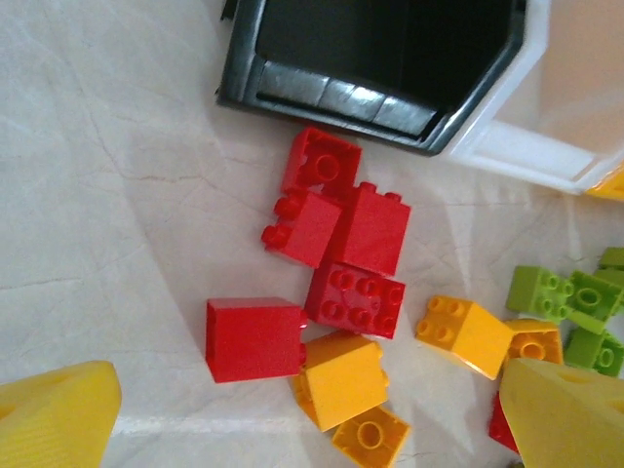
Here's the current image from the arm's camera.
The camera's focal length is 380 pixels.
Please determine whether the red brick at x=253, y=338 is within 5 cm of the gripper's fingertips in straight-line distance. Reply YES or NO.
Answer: NO
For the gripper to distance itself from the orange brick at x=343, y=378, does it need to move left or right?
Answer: left
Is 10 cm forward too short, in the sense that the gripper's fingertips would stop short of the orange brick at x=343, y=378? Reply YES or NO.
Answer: NO
